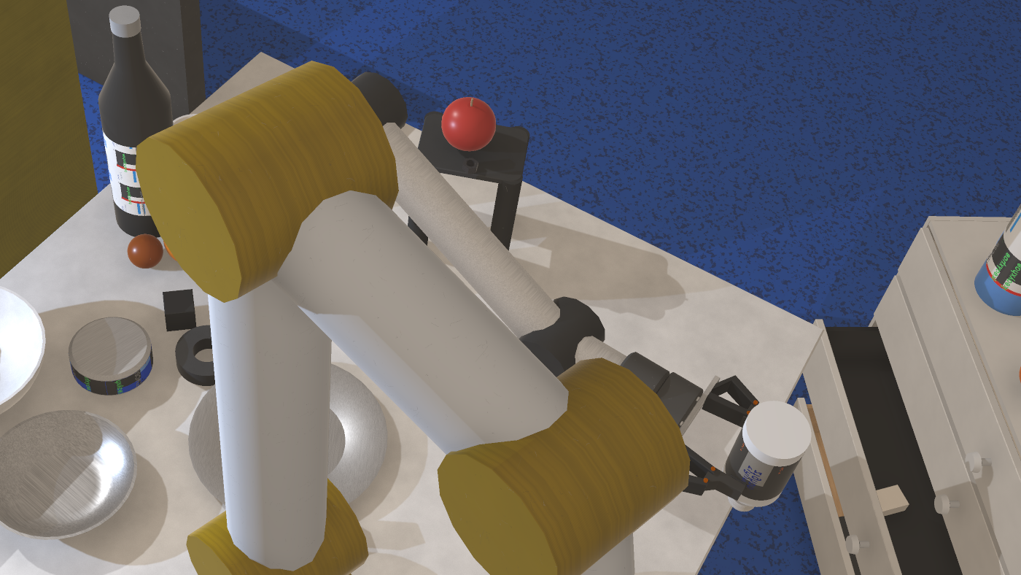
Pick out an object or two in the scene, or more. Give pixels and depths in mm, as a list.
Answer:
- ball [145,251]: 1484 mm
- bowl [63,473]: 1328 mm

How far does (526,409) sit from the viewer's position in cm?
79.4

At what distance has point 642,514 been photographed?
81.6cm

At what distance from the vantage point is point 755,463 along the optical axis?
1.228 meters

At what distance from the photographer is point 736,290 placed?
160.8 centimetres

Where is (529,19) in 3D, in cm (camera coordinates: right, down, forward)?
(4.1, -59.5, 291.4)

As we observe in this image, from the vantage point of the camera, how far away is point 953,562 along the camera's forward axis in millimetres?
1895

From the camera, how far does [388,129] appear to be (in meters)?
1.298

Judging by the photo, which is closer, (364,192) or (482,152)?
(364,192)

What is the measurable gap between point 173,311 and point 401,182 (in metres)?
0.324

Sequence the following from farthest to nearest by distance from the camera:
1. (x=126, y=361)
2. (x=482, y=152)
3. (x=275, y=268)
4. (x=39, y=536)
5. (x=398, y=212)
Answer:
1. (x=398, y=212)
2. (x=482, y=152)
3. (x=126, y=361)
4. (x=39, y=536)
5. (x=275, y=268)

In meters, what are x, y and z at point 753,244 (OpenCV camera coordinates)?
(0.475, -0.083, 2.561)

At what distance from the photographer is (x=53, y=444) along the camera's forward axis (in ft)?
4.403

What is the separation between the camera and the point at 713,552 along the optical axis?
2.113 metres

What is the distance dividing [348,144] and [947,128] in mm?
2339

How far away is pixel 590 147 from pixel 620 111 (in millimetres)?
136

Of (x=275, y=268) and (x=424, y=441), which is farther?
(x=424, y=441)

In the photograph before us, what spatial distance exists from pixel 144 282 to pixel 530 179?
120.7cm
